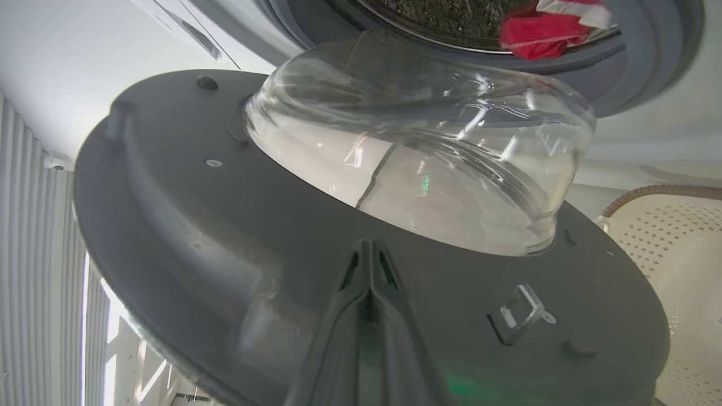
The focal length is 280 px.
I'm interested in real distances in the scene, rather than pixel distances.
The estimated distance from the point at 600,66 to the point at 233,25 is 14 in.
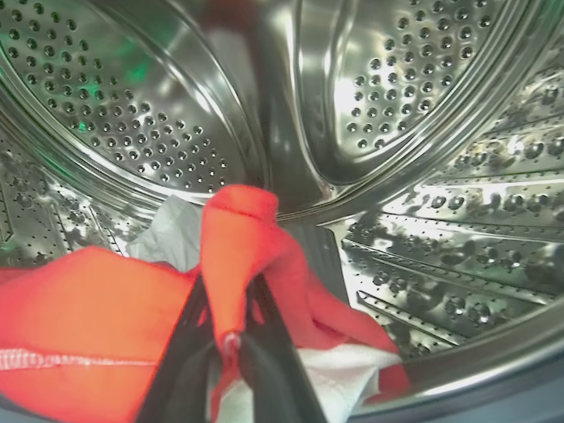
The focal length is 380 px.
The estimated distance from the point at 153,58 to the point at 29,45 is 4 in.
